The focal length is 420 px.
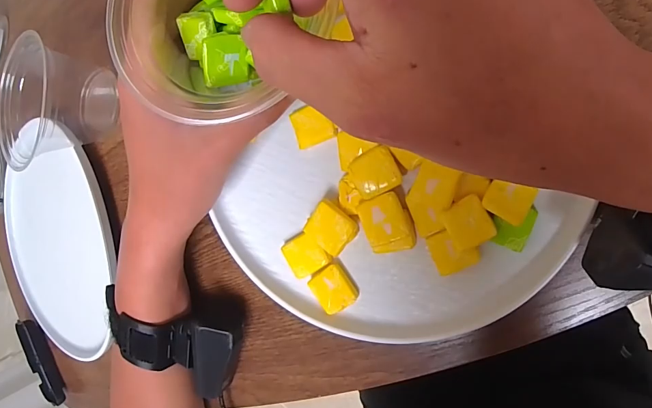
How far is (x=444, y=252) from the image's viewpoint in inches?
8.00

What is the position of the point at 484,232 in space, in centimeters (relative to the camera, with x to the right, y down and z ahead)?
(7.5, 1.4, 19.1)

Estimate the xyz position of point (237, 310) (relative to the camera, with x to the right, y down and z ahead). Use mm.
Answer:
(-65, 74, 286)

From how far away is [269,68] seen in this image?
0.383ft

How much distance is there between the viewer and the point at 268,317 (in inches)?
10.85

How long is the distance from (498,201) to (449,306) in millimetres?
65

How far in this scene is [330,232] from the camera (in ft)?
0.720

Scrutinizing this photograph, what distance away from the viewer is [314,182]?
23.7 cm

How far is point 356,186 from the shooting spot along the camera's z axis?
21.7 centimetres

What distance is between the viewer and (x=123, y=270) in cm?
24.2

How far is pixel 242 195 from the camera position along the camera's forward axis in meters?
0.251

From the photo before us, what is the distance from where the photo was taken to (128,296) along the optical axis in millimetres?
240

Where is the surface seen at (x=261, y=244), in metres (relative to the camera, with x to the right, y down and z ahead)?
(-0.039, 0.024, 0.247)

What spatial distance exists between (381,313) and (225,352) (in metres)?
0.108
